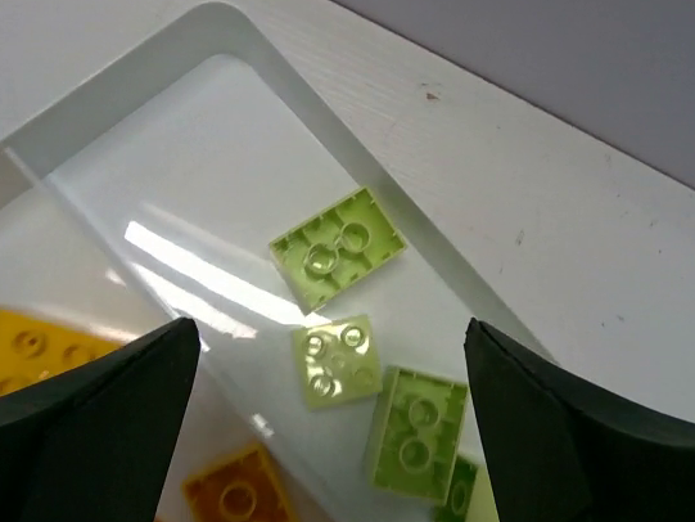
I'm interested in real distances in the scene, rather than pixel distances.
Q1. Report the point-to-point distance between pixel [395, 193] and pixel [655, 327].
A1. 5.8 in

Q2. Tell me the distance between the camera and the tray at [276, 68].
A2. 8.7 in

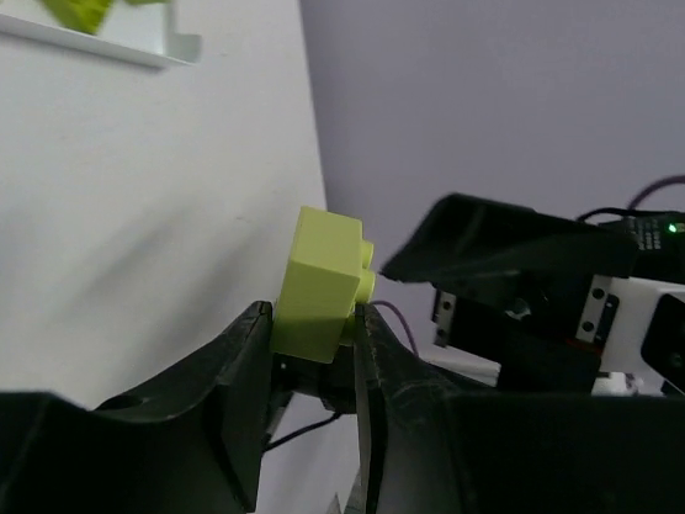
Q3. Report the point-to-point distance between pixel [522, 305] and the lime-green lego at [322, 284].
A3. 7.7 in

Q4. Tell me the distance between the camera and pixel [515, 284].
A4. 11.0 in

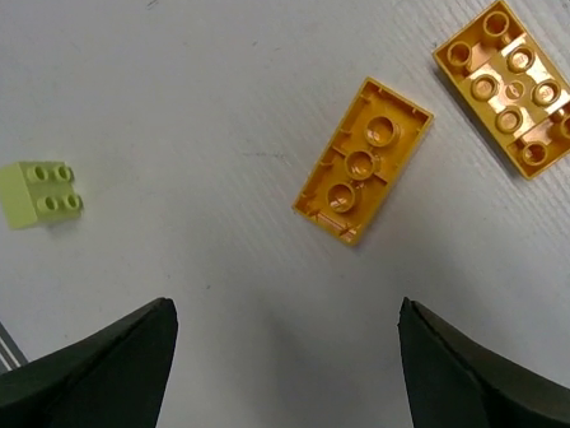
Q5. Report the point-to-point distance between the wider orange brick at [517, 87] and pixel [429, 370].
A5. 5.0 in

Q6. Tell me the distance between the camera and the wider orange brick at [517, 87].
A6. 7.4 in

